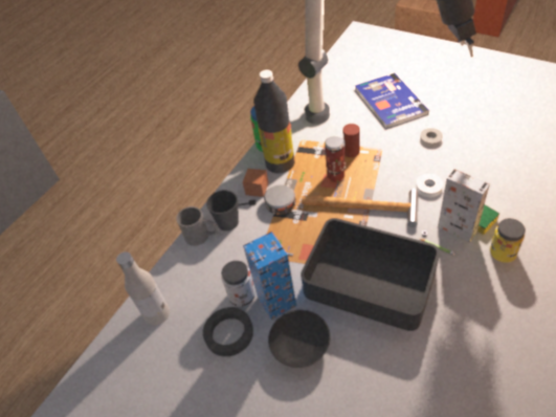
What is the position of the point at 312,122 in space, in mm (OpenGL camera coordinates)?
(108, 270, -1637)

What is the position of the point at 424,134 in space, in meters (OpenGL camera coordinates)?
(0.436, 0.220, -1.531)

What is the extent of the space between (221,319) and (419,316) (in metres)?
0.45

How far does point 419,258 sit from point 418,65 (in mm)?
822

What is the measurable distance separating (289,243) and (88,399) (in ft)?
1.88

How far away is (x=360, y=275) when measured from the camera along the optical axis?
1.26 metres

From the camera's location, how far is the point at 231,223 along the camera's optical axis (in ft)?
4.53

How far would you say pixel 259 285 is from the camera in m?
1.14

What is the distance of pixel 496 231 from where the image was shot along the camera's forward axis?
3.935ft

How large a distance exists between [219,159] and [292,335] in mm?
1471

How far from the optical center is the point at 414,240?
122.0cm

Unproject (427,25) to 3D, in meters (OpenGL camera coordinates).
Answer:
(0.687, 0.839, -2.365)

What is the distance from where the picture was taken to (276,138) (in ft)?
4.66

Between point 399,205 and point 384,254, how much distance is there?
0.15 m

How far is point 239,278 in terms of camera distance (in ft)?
3.85

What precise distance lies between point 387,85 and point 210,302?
92.4 centimetres

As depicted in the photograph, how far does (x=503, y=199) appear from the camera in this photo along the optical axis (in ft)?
4.47

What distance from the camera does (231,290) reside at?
1.19m
